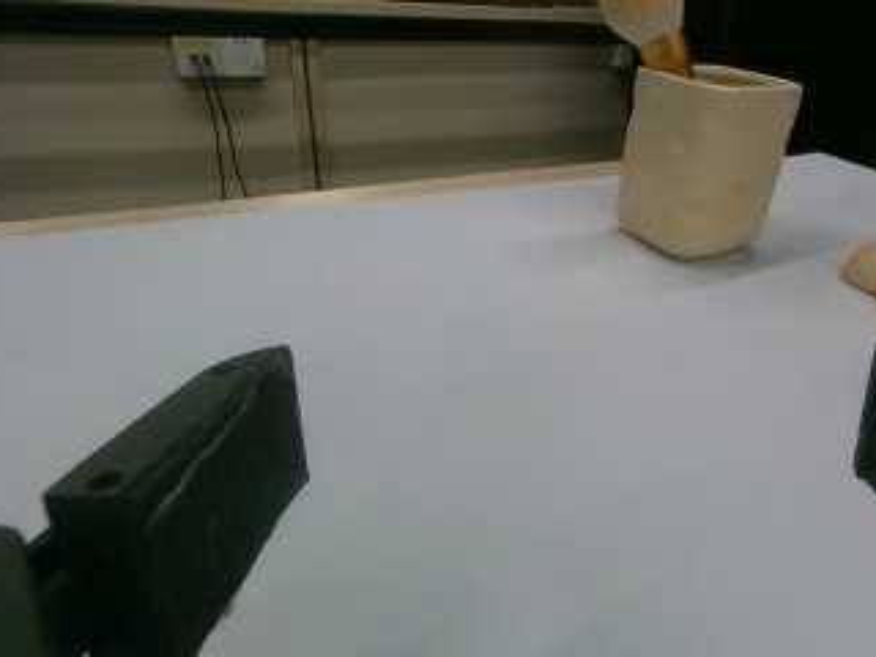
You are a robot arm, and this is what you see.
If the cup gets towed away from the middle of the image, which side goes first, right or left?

right

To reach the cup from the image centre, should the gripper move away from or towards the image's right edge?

towards

